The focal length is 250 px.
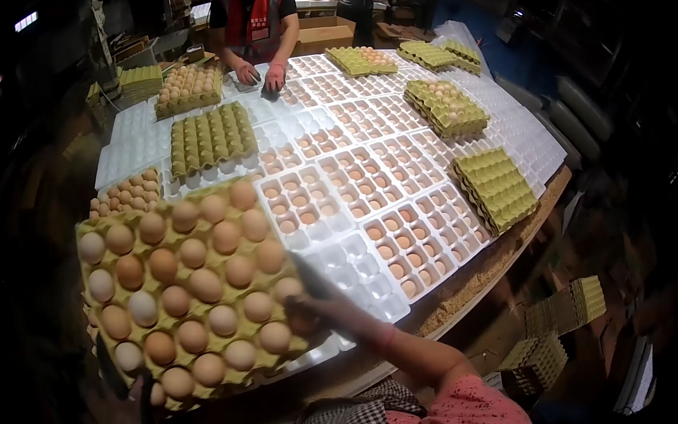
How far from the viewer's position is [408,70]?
119.0 centimetres

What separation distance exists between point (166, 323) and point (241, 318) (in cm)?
10.1

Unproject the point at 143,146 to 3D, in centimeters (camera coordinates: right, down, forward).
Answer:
(-75.5, -24.3, 70.2)

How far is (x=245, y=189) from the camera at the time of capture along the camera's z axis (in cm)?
34.4

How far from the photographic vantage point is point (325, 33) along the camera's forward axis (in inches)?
70.58

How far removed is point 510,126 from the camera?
106.1cm

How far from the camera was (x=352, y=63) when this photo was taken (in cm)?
103.2

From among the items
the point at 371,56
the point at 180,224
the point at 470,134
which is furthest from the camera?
the point at 371,56

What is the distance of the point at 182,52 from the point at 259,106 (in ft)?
9.168

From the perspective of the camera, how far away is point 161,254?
0.840 feet

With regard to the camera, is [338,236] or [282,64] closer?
[338,236]

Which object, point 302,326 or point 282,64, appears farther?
point 282,64

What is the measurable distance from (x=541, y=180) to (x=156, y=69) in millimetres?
2204

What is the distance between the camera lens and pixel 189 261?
0.901 feet

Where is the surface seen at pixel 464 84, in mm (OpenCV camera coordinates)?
(801, -791, 1248)

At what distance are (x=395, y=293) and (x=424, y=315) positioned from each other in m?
0.225

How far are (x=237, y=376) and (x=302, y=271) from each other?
0.169 meters

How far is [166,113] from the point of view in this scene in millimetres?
763

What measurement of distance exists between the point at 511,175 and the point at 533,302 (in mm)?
1330

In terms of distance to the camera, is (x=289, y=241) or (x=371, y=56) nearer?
(x=289, y=241)

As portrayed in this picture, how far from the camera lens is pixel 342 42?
74.06 inches

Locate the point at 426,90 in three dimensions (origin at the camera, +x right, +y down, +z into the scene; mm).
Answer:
(370, -503, 890)

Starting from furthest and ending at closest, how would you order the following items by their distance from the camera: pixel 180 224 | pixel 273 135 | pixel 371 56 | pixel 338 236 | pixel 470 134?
pixel 371 56 → pixel 470 134 → pixel 273 135 → pixel 338 236 → pixel 180 224
